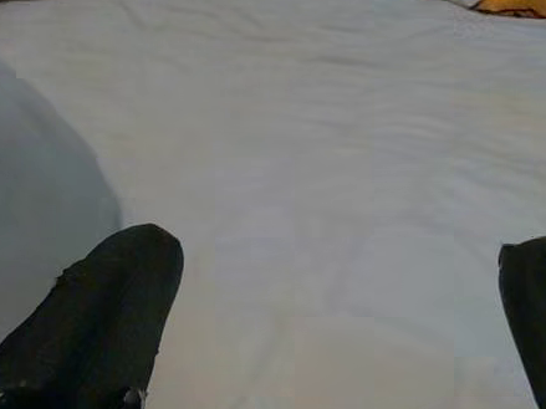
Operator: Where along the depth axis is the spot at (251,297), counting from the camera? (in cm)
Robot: 33.9
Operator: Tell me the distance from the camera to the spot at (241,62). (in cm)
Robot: 68.7
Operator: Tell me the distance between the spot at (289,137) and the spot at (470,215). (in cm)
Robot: 20.0
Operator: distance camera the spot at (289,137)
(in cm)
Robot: 52.1
